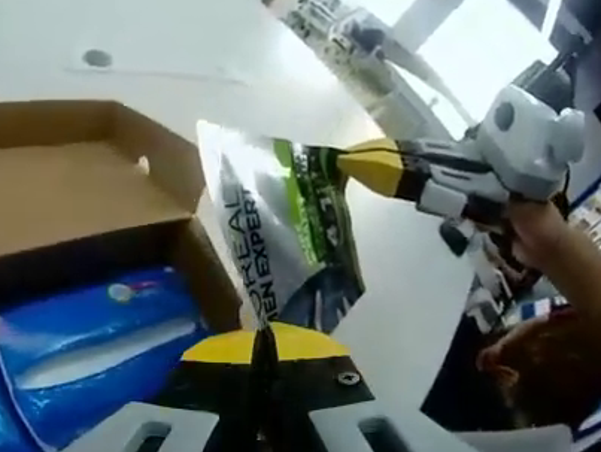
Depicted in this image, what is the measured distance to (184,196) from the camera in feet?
0.626

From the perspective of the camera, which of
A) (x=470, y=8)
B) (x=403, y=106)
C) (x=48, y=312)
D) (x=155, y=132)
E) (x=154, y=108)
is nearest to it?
(x=48, y=312)

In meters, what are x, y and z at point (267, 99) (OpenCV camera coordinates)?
(-0.053, -0.216, 0.510)

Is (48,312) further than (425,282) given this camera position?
No

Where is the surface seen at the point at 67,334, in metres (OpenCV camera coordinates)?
(-0.115, 0.060, 0.123)

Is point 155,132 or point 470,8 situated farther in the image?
point 470,8

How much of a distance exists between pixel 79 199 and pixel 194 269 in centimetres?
8.5

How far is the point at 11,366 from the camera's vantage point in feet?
0.308

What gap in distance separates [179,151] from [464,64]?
16.735 ft

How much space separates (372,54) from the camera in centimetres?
399.2

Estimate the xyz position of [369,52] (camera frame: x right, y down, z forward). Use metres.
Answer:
(1.059, -2.422, 3.990)

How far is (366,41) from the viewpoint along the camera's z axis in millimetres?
3893

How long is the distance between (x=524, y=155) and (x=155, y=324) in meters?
0.260

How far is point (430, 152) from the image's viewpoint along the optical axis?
22.9 cm

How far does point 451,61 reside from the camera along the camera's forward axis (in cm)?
397.8

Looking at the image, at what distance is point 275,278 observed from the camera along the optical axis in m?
0.135

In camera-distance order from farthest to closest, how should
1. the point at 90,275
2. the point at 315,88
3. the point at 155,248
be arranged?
the point at 315,88, the point at 155,248, the point at 90,275

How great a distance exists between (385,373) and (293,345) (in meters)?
0.307

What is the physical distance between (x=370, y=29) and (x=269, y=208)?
15.412 ft

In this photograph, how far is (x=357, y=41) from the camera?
12.813 feet

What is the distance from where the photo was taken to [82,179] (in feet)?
0.586

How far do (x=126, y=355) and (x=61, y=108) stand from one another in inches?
8.20

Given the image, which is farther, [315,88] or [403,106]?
[403,106]
